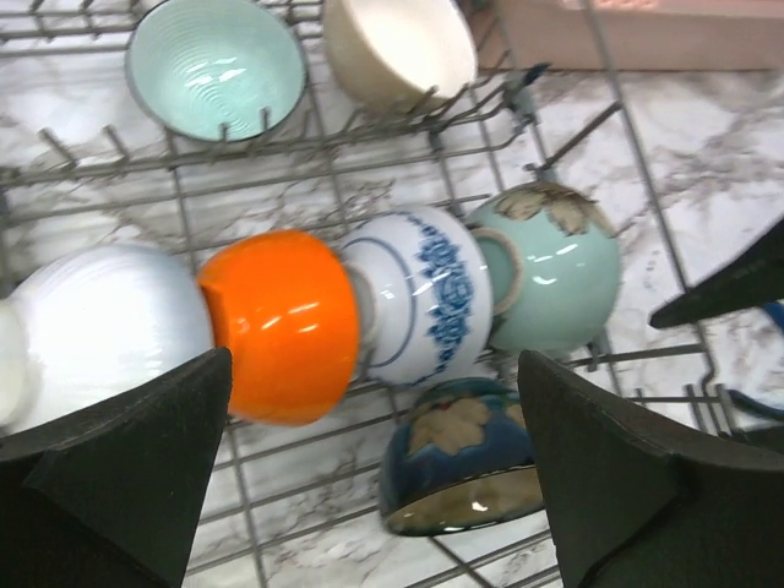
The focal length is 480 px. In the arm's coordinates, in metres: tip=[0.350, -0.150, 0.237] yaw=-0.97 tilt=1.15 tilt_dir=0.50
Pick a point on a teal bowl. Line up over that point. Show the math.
Teal bowl: pixel (208, 61)
Spot straight below the gripper: (334, 389)
Gap right in the image ~ -0.092 m
Gap up in the image ~ 0.232 m
Image right, in the arm's axes = (cos(yaw), sin(yaw)) = (cos(-0.97), sin(-0.97)) = (0.565, -0.825)
Image up, in the arm's axes = (-sin(yaw), cos(yaw)) = (0.825, 0.565)
Move = gap right * image right + gap up * image up = -0.092 * (0.565, -0.825) + 0.232 * (0.825, 0.565) = (0.139, 0.207) m
Goal = tip + move = (0.350, -0.150) + (0.139, 0.207) = (0.489, 0.057) m
Distance to move = sqrt(0.139**2 + 0.207**2) = 0.249 m
Lined up already (within 0.02 m)? 0.249 >= 0.02, so no
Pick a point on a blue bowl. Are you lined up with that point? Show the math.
Blue bowl: pixel (458, 472)
Spot straight below the gripper: (334, 389)
Gap right in the image ~ 0.059 m
Gap up in the image ~ -0.040 m
Image right, in the arm's axes = (cos(yaw), sin(yaw)) = (cos(-0.97), sin(-0.97)) = (0.565, -0.825)
Image up, in the arm's axes = (-sin(yaw), cos(yaw)) = (0.825, 0.565)
Move = gap right * image right + gap up * image up = 0.059 * (0.565, -0.825) + (-0.040) * (0.825, 0.565) = (0.000, -0.071) m
Goal = tip + move = (0.350, -0.150) + (0.000, -0.071) = (0.350, -0.221) m
Distance to move = sqrt(0.000**2 + (-0.071)**2) = 0.071 m
Lined up (within 0.02 m)? 0.071 >= 0.02, so no
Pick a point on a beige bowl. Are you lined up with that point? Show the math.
Beige bowl: pixel (396, 49)
Spot straight below the gripper: (334, 389)
Gap right in the image ~ 0.032 m
Gap up in the image ~ 0.216 m
Image right, in the arm's axes = (cos(yaw), sin(yaw)) = (cos(-0.97), sin(-0.97)) = (0.565, -0.825)
Image up, in the arm's axes = (-sin(yaw), cos(yaw)) = (0.825, 0.565)
Move = gap right * image right + gap up * image up = 0.032 * (0.565, -0.825) + 0.216 * (0.825, 0.565) = (0.196, 0.096) m
Goal = tip + move = (0.350, -0.150) + (0.196, 0.096) = (0.546, -0.054) m
Distance to move = sqrt(0.196**2 + 0.096**2) = 0.218 m
Lined up (within 0.02 m)? 0.218 >= 0.02, so no
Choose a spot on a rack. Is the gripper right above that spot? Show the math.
Rack: pixel (37, 31)
Spot straight below the gripper: (334, 389)
Gap right in the image ~ -0.226 m
Gap up in the image ~ 0.273 m
Image right, in the arm's axes = (cos(yaw), sin(yaw)) = (cos(-0.97), sin(-0.97)) = (0.565, -0.825)
Image up, in the arm's axes = (-sin(yaw), cos(yaw)) = (0.825, 0.565)
Move = gap right * image right + gap up * image up = -0.226 * (0.565, -0.825) + 0.273 * (0.825, 0.565) = (0.098, 0.341) m
Goal = tip + move = (0.350, -0.150) + (0.098, 0.341) = (0.448, 0.191) m
Distance to move = sqrt(0.098**2 + 0.341**2) = 0.355 m
Lined up (within 0.02 m)? 0.355 >= 0.02, so no
